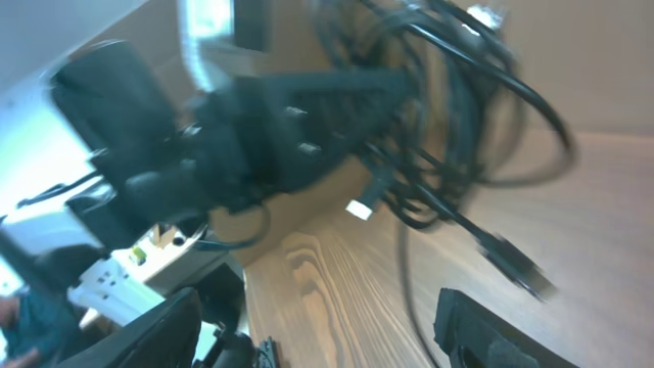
### I want to know how far the spot at pixel (63, 38) is from the camera. Give it in cm.
180.1

### I want to know how far the spot at pixel (191, 154) is from the camera. Give it in cm.
20.6

### I want to know how far the spot at pixel (45, 150) is from the camera. Give it in cm.
193.4

